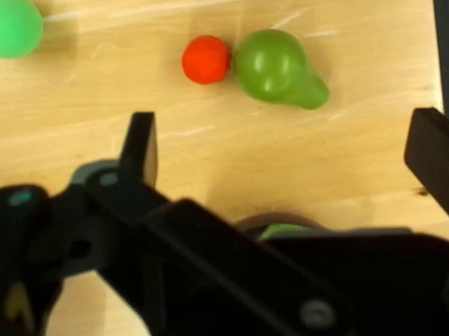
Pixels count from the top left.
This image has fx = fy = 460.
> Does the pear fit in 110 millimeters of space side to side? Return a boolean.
true
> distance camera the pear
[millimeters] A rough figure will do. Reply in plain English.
Roughly 387 millimeters from the viewpoint.
